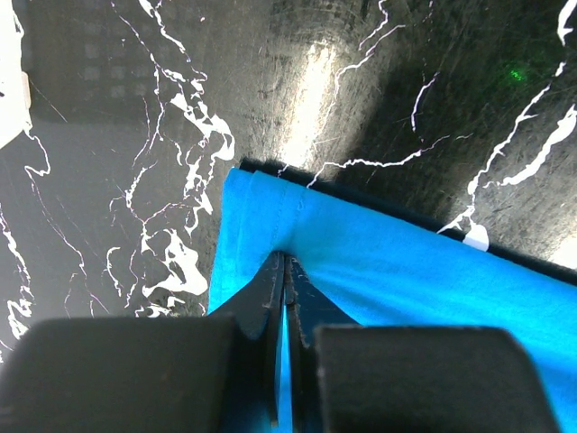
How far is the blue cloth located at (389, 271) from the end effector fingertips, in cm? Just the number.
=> 4.3
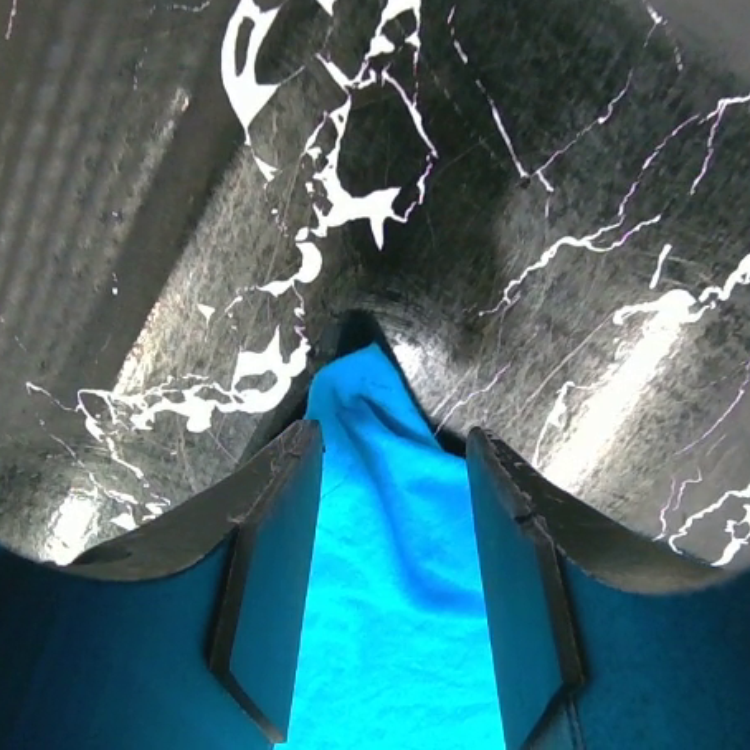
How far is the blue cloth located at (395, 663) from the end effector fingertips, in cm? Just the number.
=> 11.1
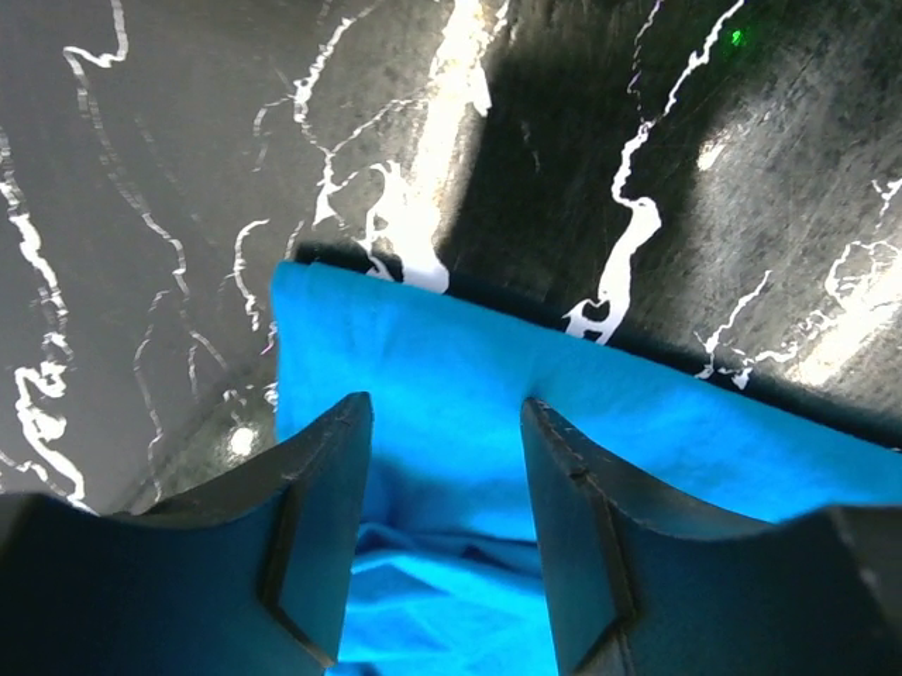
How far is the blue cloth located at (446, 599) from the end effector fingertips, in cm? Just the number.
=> 8.7
